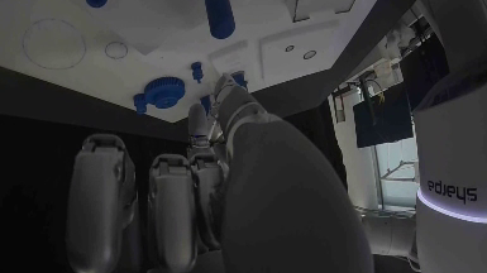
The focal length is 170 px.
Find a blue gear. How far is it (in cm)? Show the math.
Position in the image: (165, 92)
Edge pixels: (164, 77), (164, 108)
Span in pixels = 108 − 77 = 31 px
True span ≈ 4.0 cm
Distance = focal length × true span ÷ span in pixels = 170 × 4.0 ÷ 31 = 21.9 cm
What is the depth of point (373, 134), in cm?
114.1
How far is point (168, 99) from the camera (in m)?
0.22
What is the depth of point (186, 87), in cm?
25.2
